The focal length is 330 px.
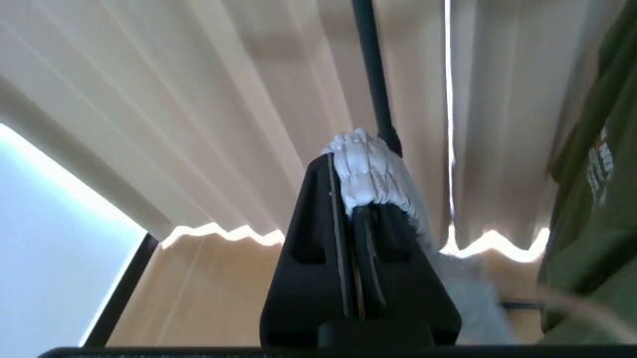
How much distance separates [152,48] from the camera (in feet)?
2.334

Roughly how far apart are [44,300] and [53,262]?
154 mm

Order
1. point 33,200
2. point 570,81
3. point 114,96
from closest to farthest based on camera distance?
point 570,81 → point 114,96 → point 33,200

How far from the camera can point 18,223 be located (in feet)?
3.852

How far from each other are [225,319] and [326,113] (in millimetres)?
988

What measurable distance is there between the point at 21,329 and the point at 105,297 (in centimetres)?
29.8

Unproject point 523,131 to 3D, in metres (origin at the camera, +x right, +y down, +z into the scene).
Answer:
(0.457, -0.102, 0.717)

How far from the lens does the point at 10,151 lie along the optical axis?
1131 millimetres

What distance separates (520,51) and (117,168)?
1.271 meters

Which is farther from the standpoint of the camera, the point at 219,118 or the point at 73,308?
the point at 73,308

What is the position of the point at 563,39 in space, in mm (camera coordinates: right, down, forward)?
(428, -240, 559)

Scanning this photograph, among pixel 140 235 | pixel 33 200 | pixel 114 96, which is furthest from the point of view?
pixel 140 235

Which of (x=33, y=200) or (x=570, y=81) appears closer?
(x=570, y=81)

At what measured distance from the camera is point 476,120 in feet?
2.321

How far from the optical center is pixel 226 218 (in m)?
1.371

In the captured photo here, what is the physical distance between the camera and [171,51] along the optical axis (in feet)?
2.348

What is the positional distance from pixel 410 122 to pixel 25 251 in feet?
4.773

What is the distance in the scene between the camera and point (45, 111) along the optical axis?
0.975 metres

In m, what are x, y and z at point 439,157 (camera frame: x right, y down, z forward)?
(0.306, -0.050, 0.814)

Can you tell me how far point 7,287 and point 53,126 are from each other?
0.652m

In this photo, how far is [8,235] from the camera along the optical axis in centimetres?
116.4

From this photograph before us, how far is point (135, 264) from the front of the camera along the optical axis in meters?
1.574

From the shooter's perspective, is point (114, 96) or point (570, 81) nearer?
point (570, 81)
